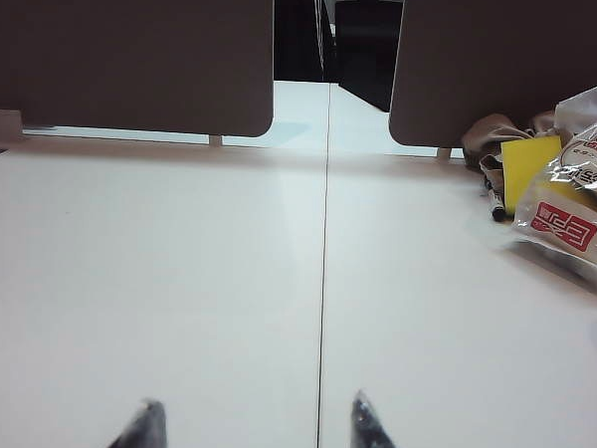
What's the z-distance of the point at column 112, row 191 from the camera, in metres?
0.612

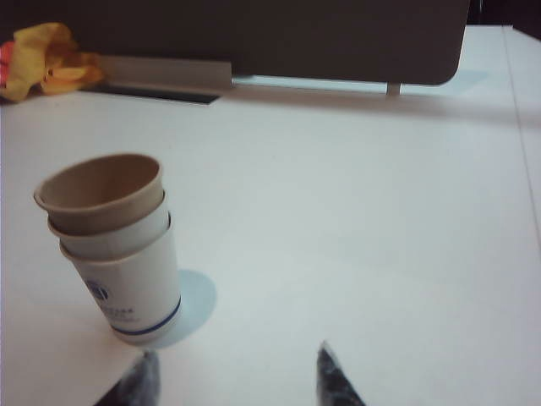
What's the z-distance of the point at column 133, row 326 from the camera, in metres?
0.274

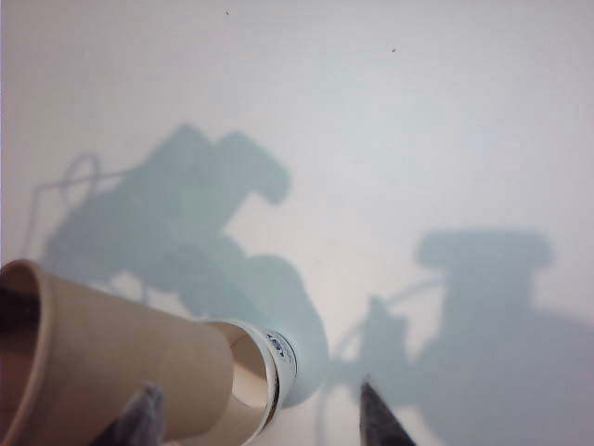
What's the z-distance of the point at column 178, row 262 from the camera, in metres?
0.372

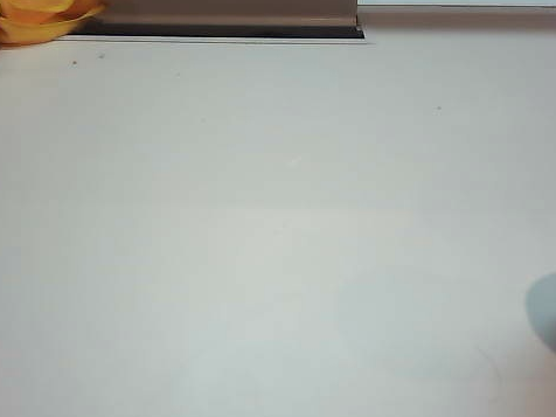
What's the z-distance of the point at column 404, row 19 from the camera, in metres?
0.702

